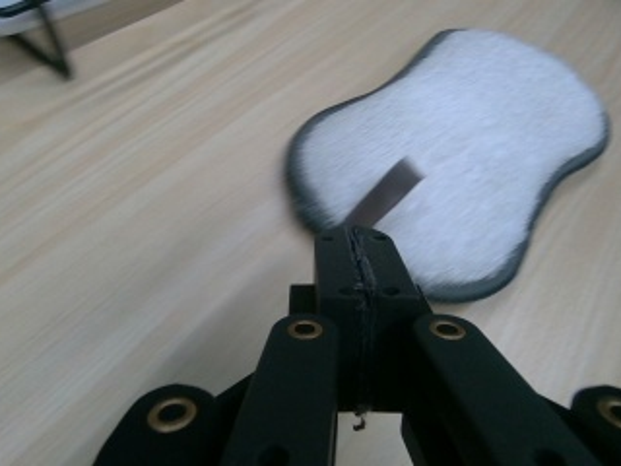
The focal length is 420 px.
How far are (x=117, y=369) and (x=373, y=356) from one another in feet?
0.28

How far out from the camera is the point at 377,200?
0.15 m

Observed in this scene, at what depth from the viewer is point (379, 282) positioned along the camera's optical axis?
0.08 m

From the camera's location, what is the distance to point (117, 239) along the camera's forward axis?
145 millimetres

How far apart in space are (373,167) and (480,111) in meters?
0.07

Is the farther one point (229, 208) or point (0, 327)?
point (229, 208)

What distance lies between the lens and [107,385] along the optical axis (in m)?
0.12

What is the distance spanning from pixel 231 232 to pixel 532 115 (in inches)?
6.01

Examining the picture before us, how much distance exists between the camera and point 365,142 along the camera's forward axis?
176 millimetres

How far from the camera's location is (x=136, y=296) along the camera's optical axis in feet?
0.45

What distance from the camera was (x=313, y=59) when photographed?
21.1 cm

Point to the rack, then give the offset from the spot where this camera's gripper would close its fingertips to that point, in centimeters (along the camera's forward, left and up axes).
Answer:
(63, 66), offset (5.6, 11.0, 7.5)

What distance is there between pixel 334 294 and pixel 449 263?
3.44 inches

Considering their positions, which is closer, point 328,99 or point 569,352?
point 569,352

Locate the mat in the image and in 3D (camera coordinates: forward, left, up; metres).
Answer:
(472, 164), at (0.179, -0.069, 0.029)

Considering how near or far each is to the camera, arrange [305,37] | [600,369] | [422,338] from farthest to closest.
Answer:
[305,37] > [600,369] > [422,338]

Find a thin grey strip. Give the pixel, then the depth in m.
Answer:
[387, 191], 0.151 m

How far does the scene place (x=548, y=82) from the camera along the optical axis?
0.701 ft

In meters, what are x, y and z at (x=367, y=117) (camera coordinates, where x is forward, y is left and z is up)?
(0.186, -0.025, 0.051)

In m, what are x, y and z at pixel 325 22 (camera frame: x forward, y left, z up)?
(0.228, -0.008, 0.114)
